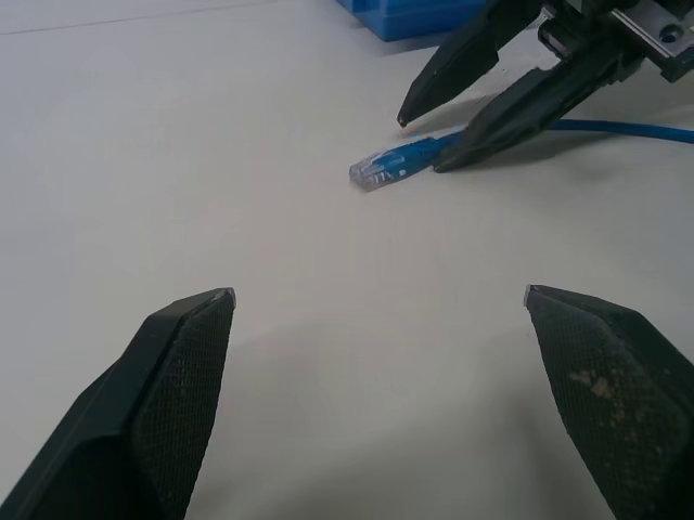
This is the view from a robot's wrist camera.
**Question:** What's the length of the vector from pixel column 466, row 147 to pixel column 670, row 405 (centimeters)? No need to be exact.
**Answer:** 15 cm

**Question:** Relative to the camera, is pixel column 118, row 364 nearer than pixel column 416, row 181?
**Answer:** yep

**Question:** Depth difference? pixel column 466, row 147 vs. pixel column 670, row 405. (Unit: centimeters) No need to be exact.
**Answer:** 14 cm

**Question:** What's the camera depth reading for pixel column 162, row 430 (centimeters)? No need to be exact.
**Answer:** 6 cm

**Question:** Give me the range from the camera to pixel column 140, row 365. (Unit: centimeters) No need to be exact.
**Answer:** 7 cm

